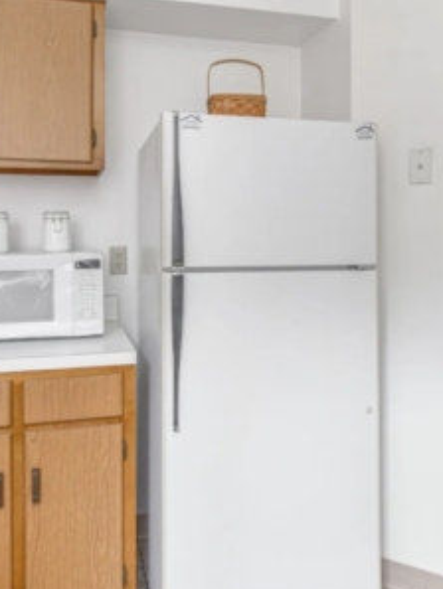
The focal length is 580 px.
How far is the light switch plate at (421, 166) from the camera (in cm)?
206.2
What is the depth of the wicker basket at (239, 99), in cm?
211.1
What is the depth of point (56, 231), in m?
2.180
